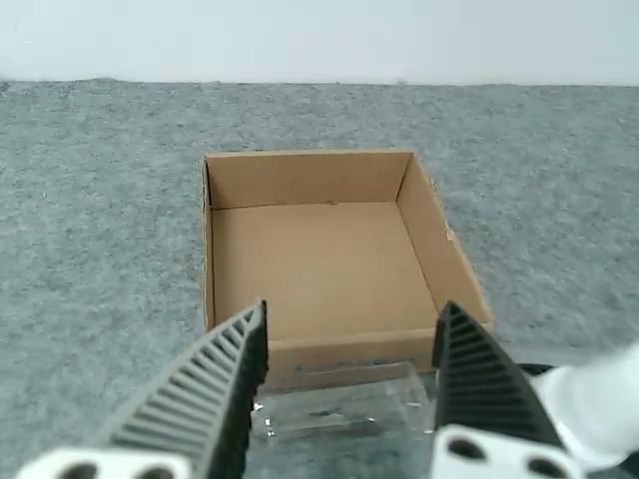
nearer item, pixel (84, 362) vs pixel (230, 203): pixel (84, 362)
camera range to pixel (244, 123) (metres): 0.451
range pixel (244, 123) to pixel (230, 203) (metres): 0.116
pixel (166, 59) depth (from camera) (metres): 0.471
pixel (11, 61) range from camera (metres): 0.447
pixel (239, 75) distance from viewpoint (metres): 0.497
